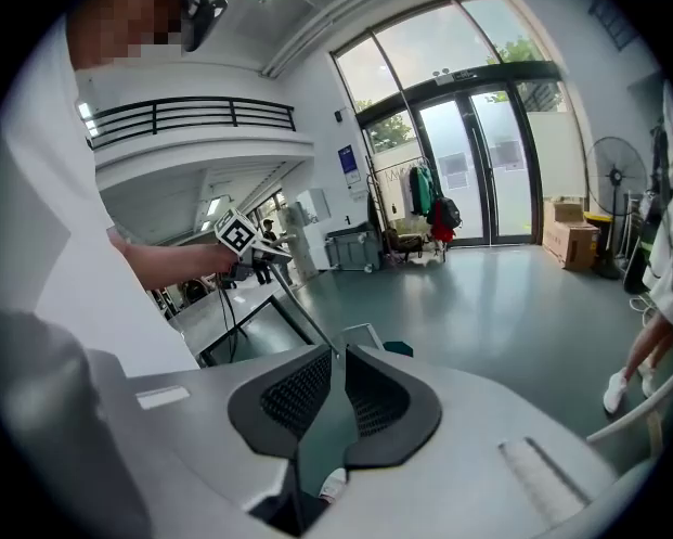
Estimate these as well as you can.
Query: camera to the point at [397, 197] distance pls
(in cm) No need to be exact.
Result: 240cm
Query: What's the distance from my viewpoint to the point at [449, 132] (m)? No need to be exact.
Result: 1.66m
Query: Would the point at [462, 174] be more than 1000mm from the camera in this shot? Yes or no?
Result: yes
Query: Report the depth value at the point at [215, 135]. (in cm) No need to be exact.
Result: 151cm
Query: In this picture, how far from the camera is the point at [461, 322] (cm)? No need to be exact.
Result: 110cm
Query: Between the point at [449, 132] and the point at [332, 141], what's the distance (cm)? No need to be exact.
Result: 195cm
